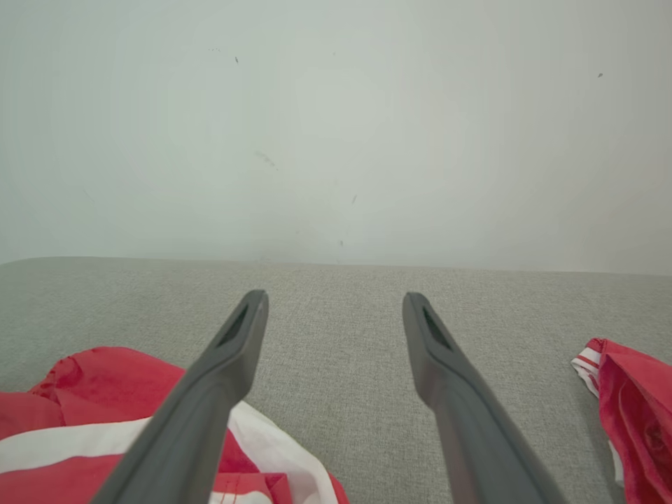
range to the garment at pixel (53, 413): 20.7 cm
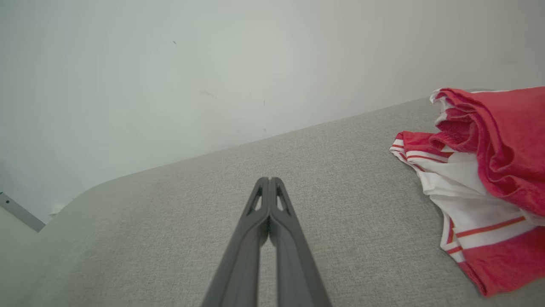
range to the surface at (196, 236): 26.6 cm
